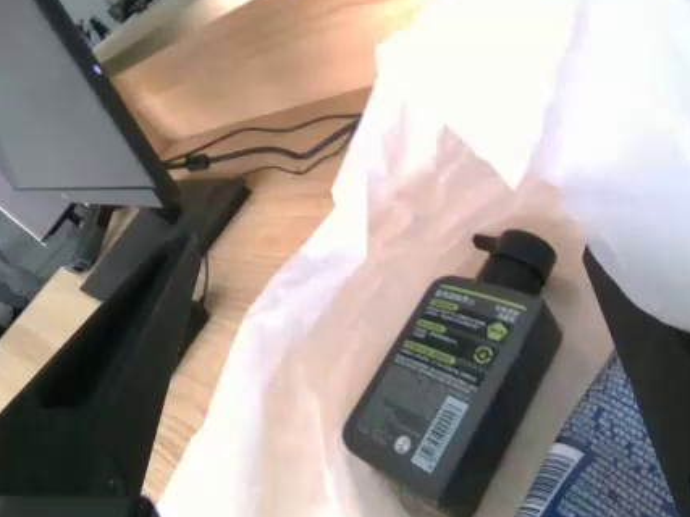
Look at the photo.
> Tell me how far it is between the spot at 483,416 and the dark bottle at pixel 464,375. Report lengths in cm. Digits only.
2.1
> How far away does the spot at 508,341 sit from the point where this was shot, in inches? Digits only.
9.3
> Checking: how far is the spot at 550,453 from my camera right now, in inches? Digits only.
8.6
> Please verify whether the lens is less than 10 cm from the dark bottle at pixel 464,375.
no
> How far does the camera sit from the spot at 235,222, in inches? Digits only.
23.5
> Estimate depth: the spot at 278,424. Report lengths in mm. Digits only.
227
